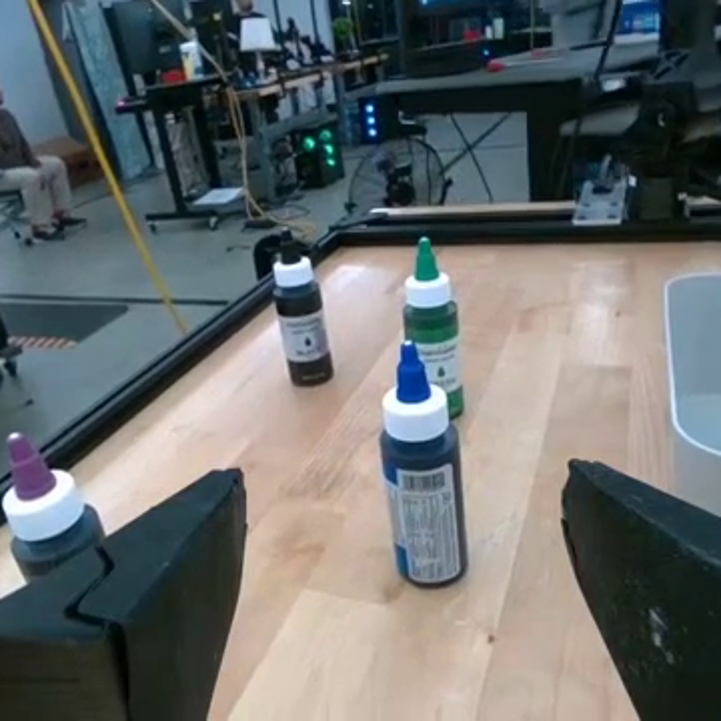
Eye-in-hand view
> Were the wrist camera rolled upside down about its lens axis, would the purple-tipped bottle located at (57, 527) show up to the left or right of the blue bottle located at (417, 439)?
right
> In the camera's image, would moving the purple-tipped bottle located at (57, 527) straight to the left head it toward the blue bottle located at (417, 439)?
no
